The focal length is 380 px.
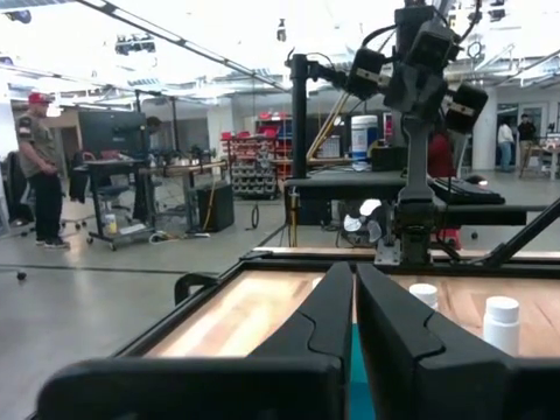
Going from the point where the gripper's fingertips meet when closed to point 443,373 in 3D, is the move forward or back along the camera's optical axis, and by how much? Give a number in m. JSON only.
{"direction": "back", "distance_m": 0.060}

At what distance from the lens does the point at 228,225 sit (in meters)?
4.475

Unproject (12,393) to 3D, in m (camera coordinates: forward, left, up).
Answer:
(1.807, 1.194, -0.826)

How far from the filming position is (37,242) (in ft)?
13.892

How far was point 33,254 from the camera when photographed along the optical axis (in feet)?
12.654

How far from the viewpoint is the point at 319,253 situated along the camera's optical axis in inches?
33.30

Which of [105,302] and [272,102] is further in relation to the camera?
[272,102]

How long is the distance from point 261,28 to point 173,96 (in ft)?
4.830

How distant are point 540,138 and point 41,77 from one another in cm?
627.6

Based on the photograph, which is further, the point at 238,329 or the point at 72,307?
the point at 72,307

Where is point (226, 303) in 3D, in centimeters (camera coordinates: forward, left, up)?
(66.4, 9.0, -16.3)

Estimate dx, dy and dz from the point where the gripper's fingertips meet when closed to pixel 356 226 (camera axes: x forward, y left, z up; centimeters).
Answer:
(299.7, -61.9, -12.1)

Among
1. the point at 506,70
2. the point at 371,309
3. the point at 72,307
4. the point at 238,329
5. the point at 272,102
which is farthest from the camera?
the point at 272,102

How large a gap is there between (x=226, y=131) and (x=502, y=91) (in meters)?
3.515

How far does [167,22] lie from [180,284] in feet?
15.856

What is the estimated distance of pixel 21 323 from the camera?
2.467m

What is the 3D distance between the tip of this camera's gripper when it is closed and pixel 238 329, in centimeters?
49.8

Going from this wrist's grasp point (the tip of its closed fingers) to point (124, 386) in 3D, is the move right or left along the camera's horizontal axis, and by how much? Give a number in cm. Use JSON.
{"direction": "left", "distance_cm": 3.6}

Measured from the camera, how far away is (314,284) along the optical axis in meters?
0.718

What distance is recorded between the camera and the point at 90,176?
3842mm

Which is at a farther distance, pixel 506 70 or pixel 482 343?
pixel 506 70

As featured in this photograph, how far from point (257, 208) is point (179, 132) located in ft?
5.046

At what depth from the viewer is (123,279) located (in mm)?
3068

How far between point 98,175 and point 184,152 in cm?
122.7

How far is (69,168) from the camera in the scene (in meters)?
4.007

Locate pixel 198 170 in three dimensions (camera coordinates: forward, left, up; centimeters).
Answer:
(445.2, 91.4, 44.6)

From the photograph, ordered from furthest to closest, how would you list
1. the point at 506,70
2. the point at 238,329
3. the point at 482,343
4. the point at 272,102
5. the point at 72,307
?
the point at 272,102, the point at 506,70, the point at 72,307, the point at 238,329, the point at 482,343
